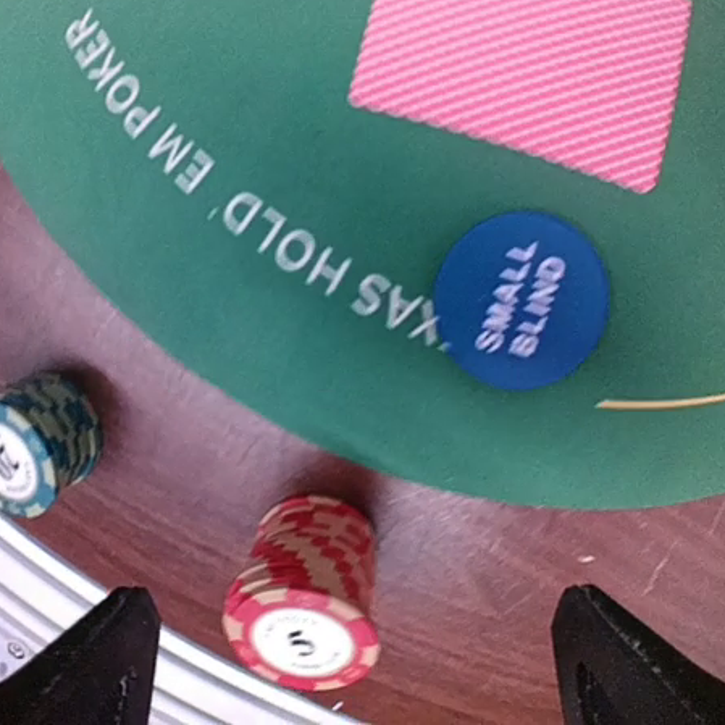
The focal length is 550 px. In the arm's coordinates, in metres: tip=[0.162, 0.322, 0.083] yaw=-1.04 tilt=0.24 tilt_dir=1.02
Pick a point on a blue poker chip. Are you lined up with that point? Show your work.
Blue poker chip: pixel (520, 296)
Going straight down, the gripper lands at: (382, 467)
Error right in the picture ≈ 0.038 m
Error up in the picture ≈ 0.052 m
Picture right, in the arm's axes = (cos(yaw), sin(yaw)) = (cos(-1.04), sin(-1.04)) = (0.506, -0.862)
Picture up, in the arm's axes = (-sin(yaw), cos(yaw)) = (0.862, 0.506)
Move = error right × picture right + error up × picture up = 0.038 × (0.506, -0.862) + 0.052 × (0.862, 0.506) = (0.064, -0.006) m
New position = tip + move = (0.162, 0.322) + (0.064, -0.006) = (0.226, 0.316) m
Distance to move = √(0.064² + (-0.006)²) = 0.064 m
Lined up (within 0.02 m)? 0.064 ≥ 0.02, so no
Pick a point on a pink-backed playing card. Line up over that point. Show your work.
Pink-backed playing card: pixel (541, 54)
Going straight down, the gripper lands at: (382, 467)
Error right in the picture ≈ 0.046 m
Error up in the picture ≈ 0.119 m
Picture right, in the arm's axes = (cos(yaw), sin(yaw)) = (cos(-1.04), sin(-1.04)) = (0.506, -0.862)
Picture up, in the arm's axes = (-sin(yaw), cos(yaw)) = (0.862, 0.506)
Move = error right × picture right + error up × picture up = 0.046 × (0.506, -0.862) + 0.119 × (0.862, 0.506) = (0.126, 0.021) m
New position = tip + move = (0.162, 0.322) + (0.126, 0.021) = (0.288, 0.343) m
Distance to move = √(0.126² + 0.021²) = 0.128 m
Lined up already (within 0.02 m)? 0.128 ≥ 0.02, so no
